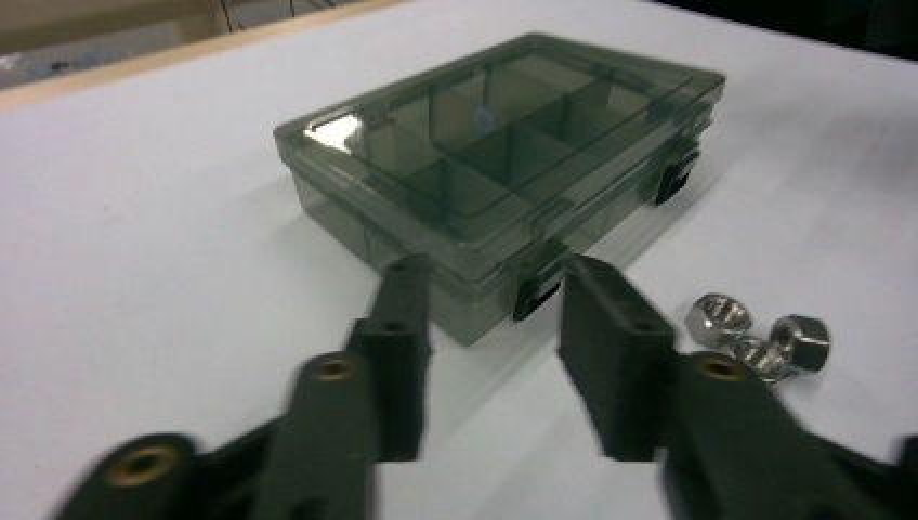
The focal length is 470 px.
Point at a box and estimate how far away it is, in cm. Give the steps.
Pixel: (488, 139)
Edges: (345, 245), (711, 110)
Size in pixels = √((711 - 345)² + (245 - 110)²) = 390 px
Actual size ≈ 20.6 cm
Distance = focal length × actual size / size in pixels = 470 × 20.6 / 390 = 24.8 cm
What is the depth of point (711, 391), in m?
0.064
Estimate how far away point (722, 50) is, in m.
0.433
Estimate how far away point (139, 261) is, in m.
0.218
